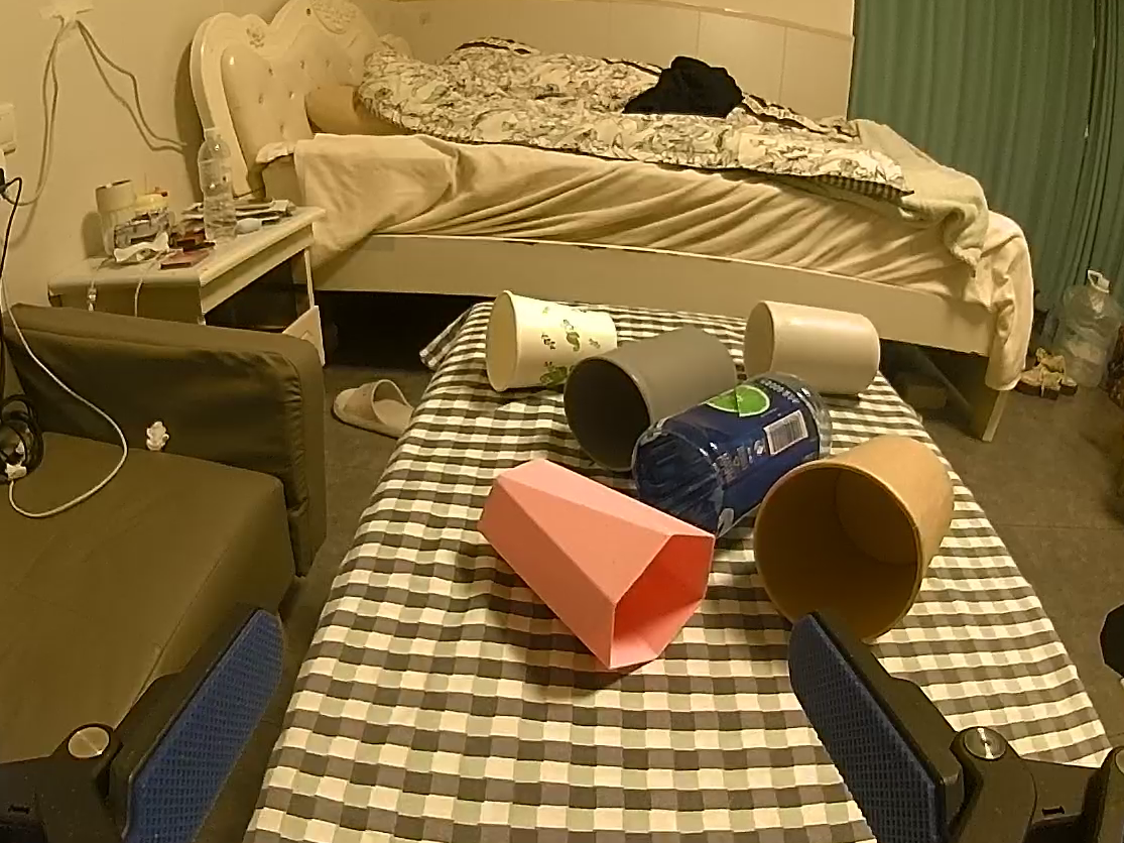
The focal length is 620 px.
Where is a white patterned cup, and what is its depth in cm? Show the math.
Pixel: (547, 341)
Edge pixels: (548, 386), (554, 302)
Apparent size = sqrt((554 - 548)^2 + (386 - 302)^2) = 84 px
Actual size: about 5.9 cm
Depth = focal length * actual size / apparent size = 620 * 5.9 / 84 = 43.5 cm
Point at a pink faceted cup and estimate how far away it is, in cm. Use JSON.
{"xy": [608, 558], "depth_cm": 23.3}
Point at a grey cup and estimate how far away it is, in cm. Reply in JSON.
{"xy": [643, 391], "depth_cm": 33.7}
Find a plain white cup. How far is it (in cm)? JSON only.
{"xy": [815, 346], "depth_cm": 44.2}
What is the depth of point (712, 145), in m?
1.239
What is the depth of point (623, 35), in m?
2.273
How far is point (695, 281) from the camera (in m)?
1.311
